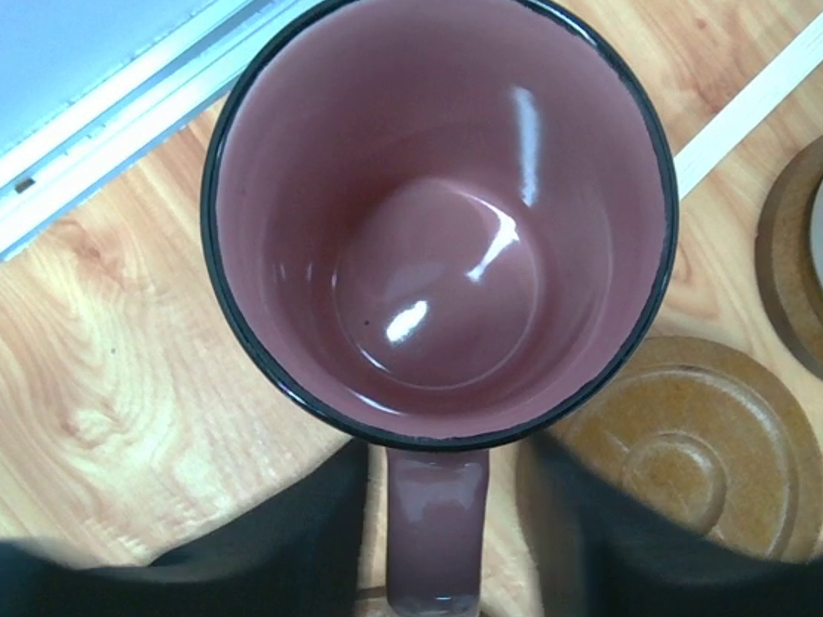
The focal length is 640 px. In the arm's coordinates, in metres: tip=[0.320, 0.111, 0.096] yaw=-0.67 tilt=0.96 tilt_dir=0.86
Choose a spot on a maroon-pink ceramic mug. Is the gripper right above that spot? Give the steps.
Maroon-pink ceramic mug: pixel (441, 215)
Spot straight below the gripper: (447, 434)
Offset right in the picture: about -0.003 m
Offset up in the picture: about 0.047 m
Picture right, in the arm's axes = (cos(yaw), sin(yaw)) = (cos(-0.67), sin(-0.67)) = (0.784, -0.621)
Picture up, in the arm's axes = (-sin(yaw), cos(yaw)) = (0.621, 0.784)
Move = offset right * picture right + offset up * picture up = -0.003 * (0.784, -0.621) + 0.047 * (0.621, 0.784) = (0.027, 0.039) m
New position = tip + move = (0.320, 0.111) + (0.027, 0.039) = (0.347, 0.150) m
Distance to move = sqrt(0.027^2 + 0.039^2) = 0.047 m
Lined up (within 0.02 m)? 0.047 >= 0.02, so no
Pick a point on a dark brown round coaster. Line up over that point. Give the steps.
Dark brown round coaster: pixel (791, 243)
Spot straight below the gripper: (447, 434)
Offset right in the picture: about 0.127 m
Offset up in the picture: about 0.067 m
Picture right, in the arm's axes = (cos(yaw), sin(yaw)) = (cos(-0.67), sin(-0.67)) = (0.784, -0.621)
Picture up, in the arm's axes = (-sin(yaw), cos(yaw)) = (0.621, 0.784)
Move = offset right * picture right + offset up * picture up = 0.127 * (0.784, -0.621) + 0.067 * (0.621, 0.784) = (0.141, -0.026) m
New position = tip + move = (0.320, 0.111) + (0.141, -0.026) = (0.461, 0.085) m
Distance to move = sqrt(0.141^2 + (-0.026)^2) = 0.143 m
Lined up before moving (within 0.02 m)? 0.143 >= 0.02, so no
